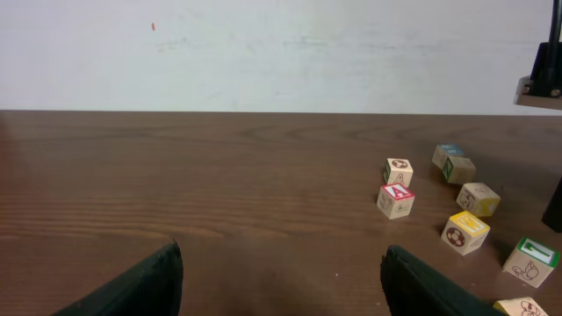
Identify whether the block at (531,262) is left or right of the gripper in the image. right
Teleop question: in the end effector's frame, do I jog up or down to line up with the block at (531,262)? down
